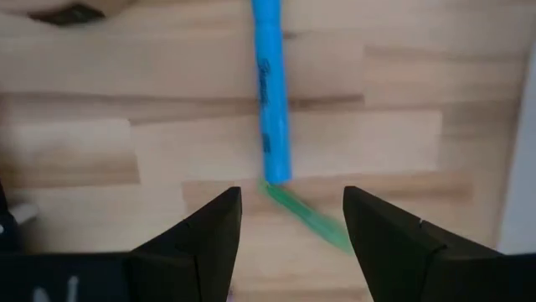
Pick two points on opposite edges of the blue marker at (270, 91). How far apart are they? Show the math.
Physical size ≈ 1.6 cm
Edge pixels: (259, 92), (285, 90)
Size in the image = √((285 - 259)² + (92 - 90)²) = 26 px
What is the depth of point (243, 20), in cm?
16.0
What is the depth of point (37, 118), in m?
0.18
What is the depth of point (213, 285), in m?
0.07
